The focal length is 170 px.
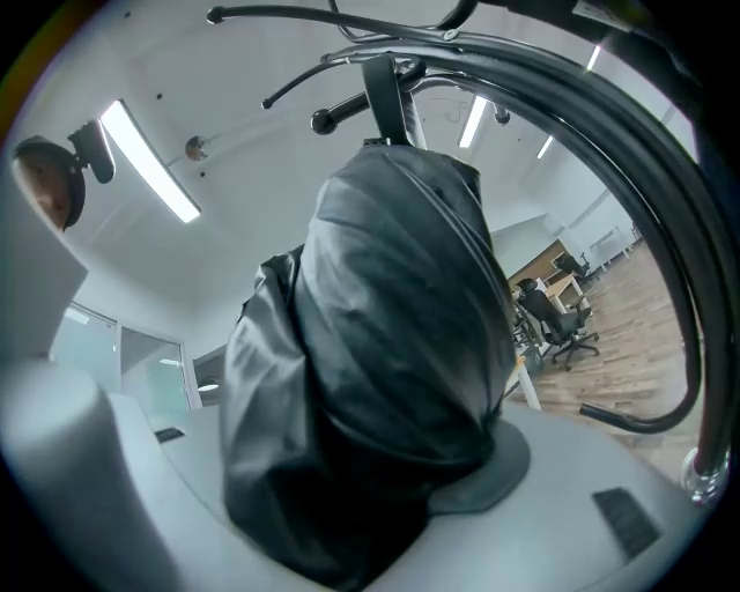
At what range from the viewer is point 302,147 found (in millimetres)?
1671

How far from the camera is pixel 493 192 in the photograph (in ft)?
10.151

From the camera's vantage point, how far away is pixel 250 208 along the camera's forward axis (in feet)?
5.836

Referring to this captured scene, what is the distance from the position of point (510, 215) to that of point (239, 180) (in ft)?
16.290

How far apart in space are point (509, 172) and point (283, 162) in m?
4.629

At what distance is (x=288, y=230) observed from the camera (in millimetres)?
2198

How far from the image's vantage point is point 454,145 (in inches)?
86.67

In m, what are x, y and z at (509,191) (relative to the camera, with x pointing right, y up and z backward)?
(3.540, 2.746, -3.402)

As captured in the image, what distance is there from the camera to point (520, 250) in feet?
13.496

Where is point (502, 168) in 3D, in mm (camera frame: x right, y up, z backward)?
(2830, 2815, -2744)

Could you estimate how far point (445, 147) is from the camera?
7.324ft

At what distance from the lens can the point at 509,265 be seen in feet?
14.901

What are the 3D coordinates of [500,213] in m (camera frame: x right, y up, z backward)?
(2.806, 1.851, -3.110)

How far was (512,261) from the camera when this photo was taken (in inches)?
174.23
